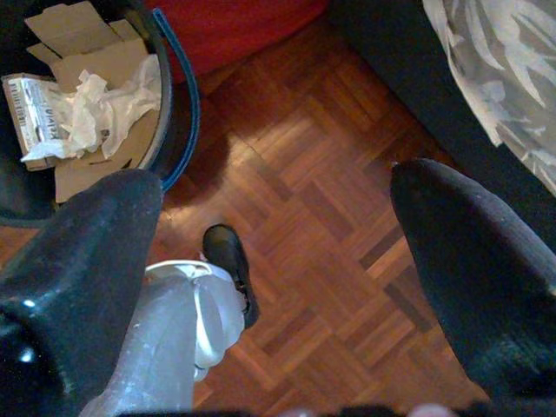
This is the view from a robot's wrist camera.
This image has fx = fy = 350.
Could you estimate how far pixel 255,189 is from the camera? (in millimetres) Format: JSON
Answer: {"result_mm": 670}
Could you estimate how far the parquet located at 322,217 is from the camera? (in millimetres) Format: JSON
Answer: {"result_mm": 679}
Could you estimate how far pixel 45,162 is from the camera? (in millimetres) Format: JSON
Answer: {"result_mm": 497}
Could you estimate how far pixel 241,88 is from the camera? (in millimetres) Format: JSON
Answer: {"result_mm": 657}
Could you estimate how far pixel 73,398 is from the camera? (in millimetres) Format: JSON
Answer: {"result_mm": 63}
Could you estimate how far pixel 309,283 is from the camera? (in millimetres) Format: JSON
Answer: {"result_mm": 683}
